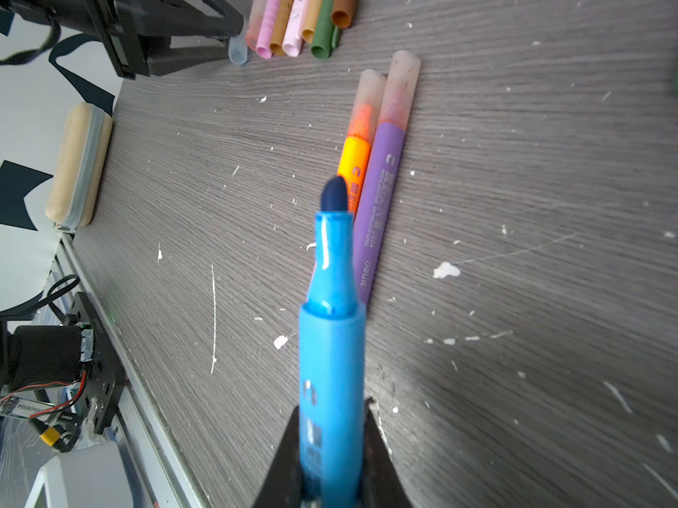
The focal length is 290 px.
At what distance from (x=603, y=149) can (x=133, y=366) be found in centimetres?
37.4

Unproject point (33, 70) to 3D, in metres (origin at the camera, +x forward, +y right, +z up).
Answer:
(0.435, -0.477, 0.269)

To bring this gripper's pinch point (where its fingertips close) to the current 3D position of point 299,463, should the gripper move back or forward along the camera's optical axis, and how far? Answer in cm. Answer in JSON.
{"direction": "back", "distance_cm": 3.2}

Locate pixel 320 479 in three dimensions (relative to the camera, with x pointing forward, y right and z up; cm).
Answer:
(5.8, -0.4, -4.3)

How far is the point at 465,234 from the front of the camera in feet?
0.413

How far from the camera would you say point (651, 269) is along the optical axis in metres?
0.093

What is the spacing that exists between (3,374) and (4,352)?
0.062 feet

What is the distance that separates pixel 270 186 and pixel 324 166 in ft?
0.159

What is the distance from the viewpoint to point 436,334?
0.125 meters

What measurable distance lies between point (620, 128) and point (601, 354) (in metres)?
0.074

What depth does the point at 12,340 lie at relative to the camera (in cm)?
27.0

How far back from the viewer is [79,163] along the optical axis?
412 millimetres

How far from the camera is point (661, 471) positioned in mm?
85

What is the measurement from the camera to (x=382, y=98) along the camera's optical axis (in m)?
0.157

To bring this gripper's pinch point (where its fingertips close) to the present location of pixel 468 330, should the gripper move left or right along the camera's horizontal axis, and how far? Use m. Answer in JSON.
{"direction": "right", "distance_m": 0.057}

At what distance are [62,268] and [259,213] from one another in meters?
0.508

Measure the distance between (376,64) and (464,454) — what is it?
190 mm

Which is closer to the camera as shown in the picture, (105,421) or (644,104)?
(644,104)

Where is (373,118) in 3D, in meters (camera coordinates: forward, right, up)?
(0.154, 0.018, 0.068)

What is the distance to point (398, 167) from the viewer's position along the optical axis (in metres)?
0.148

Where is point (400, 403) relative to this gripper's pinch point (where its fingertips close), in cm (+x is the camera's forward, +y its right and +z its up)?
(3.5, 3.1, -1.2)

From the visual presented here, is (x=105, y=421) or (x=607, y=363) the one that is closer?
(x=607, y=363)

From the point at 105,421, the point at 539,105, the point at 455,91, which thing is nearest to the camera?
the point at 539,105

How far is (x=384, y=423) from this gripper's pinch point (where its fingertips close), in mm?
50

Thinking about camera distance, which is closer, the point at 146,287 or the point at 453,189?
the point at 453,189

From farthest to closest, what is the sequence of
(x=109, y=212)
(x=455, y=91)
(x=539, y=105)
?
1. (x=109, y=212)
2. (x=455, y=91)
3. (x=539, y=105)

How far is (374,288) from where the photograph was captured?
146 mm
